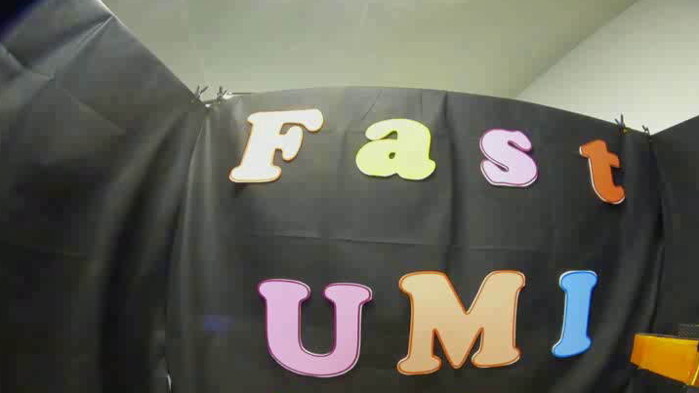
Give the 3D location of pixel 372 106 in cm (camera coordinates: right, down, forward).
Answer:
(6.5, -32.1, 93.5)

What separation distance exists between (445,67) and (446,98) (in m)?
1.053

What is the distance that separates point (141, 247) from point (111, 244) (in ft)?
0.354

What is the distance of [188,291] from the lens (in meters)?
0.760

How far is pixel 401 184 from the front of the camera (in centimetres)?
82.0

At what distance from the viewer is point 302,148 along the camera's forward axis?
2.948ft

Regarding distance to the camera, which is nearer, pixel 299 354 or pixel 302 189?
pixel 299 354

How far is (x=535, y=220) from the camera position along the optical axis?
74.2 centimetres

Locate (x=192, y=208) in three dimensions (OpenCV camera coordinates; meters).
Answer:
(-0.474, 0.018, 0.864)

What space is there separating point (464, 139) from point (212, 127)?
2.656 ft

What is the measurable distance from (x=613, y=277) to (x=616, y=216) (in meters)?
0.219

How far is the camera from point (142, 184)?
2.498 ft

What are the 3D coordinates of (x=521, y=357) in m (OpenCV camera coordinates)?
(0.448, 0.454, 0.611)

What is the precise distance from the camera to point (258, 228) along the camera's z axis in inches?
32.07

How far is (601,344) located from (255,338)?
953 millimetres

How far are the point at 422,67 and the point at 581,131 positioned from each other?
1221mm

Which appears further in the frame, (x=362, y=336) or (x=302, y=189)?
(x=302, y=189)

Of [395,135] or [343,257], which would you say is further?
[395,135]

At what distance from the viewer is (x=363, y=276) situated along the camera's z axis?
736mm

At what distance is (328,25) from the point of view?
156.8 cm

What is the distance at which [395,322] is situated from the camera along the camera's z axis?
68.2 centimetres
